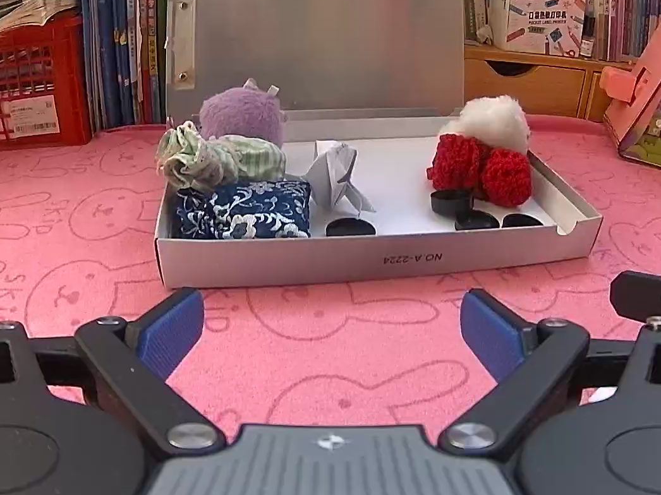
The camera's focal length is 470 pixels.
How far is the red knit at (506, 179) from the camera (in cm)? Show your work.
Physical span: about 4.5 cm
Edges: (506, 149), (506, 206)
Apparent span = 206 - 149 = 57 px
Distance = focal length * physical span / apparent span = 470 * 4.5 / 57 = 37.1 cm
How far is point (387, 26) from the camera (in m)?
0.48
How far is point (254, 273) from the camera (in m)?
0.26
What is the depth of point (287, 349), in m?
0.23
